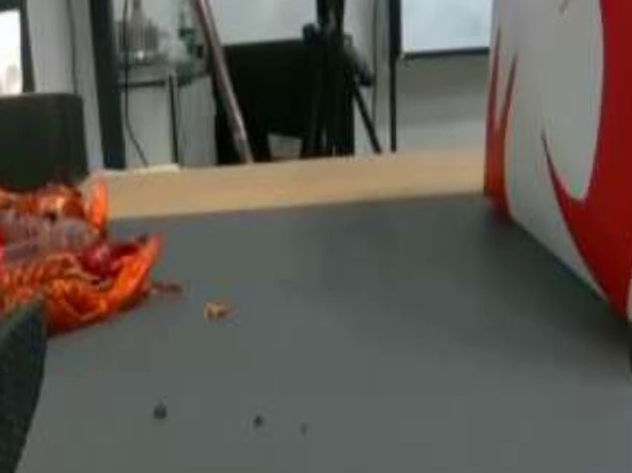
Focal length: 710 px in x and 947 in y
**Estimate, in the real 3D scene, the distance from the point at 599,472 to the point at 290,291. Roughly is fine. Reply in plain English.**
As the crow flies, the point at 599,472 to the point at 290,291 is 19cm.

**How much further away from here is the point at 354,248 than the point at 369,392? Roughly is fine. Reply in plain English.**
The additional distance from the camera to the point at 354,248, beyond the point at 369,392, is 18cm.

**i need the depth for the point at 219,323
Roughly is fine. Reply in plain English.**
The point at 219,323 is at a depth of 34cm.

